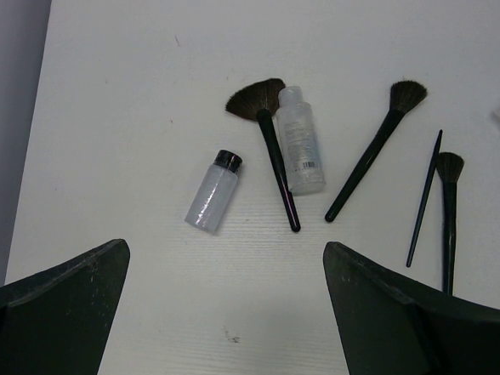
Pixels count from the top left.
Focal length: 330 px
<question>To protect a centred gripper from the small black brush @ <406, 93>, on which side should a bumper pad go, left or right?</question>
<answer>Right.</answer>
<question>Would it be wrong to deny that the round-headed black brush @ <450, 163> is to the left of the black cap @ <229, 161>, from the camera's perspective?</question>
<answer>No.</answer>
<question>Tallying items from right to left across the image, does the round-headed black brush @ <450, 163> get tallied before the black cap @ <229, 161>?</question>
<answer>Yes.</answer>
